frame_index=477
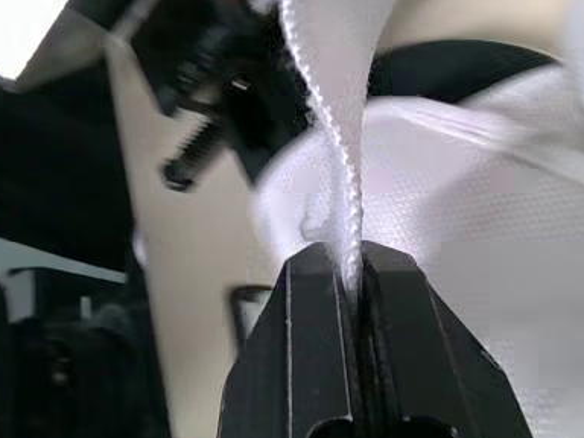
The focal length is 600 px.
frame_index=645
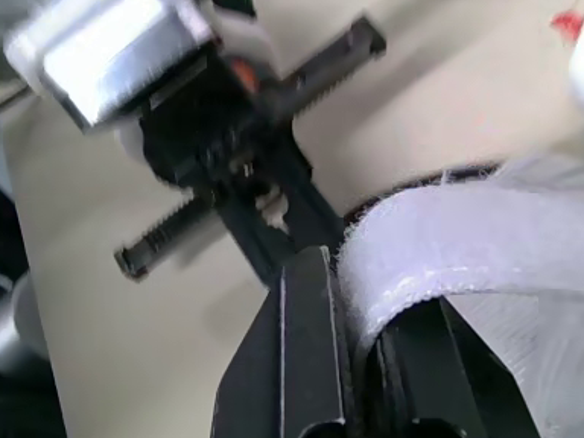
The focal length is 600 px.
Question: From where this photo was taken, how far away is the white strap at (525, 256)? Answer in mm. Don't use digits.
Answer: seventy-two millimetres

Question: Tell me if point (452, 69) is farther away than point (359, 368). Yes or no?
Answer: yes

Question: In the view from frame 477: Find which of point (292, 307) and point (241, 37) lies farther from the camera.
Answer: point (241, 37)

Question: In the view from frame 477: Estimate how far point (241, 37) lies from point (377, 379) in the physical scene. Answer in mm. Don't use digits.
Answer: one hundred ten millimetres

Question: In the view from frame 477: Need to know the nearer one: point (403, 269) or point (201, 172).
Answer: point (403, 269)

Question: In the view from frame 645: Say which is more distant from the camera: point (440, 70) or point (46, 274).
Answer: point (46, 274)

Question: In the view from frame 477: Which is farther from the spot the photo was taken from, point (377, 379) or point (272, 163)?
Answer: point (272, 163)

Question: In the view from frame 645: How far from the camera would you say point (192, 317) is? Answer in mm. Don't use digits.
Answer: two hundred fifty-six millimetres

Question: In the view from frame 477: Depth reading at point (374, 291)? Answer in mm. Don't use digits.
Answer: seventy-five millimetres

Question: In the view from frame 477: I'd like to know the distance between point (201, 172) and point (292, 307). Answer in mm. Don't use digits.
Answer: one hundred forty-nine millimetres

